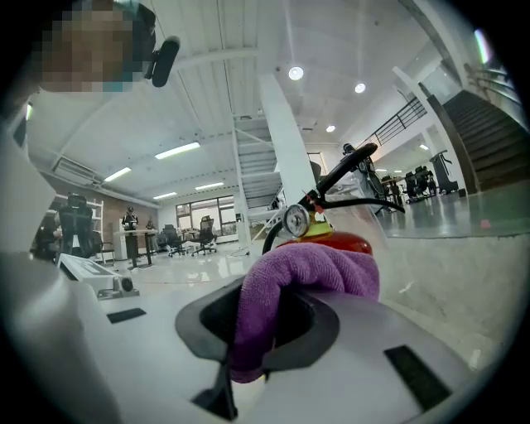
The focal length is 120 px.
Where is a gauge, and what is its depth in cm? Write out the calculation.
Position in the image: (295, 219)
Edge pixels: (286, 210), (307, 231)
Size in the image = sqrt((307 - 286)^2 + (231 - 210)^2) = 30 px
Physical size ≈ 3.2 cm
Depth = focal length * physical size / size in the image = 120 * 3.2 / 30 = 12.8 cm
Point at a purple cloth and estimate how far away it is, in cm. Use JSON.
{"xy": [344, 272], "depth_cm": 7.5}
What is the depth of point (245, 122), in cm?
146.2
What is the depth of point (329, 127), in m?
5.58
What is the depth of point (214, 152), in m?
3.48
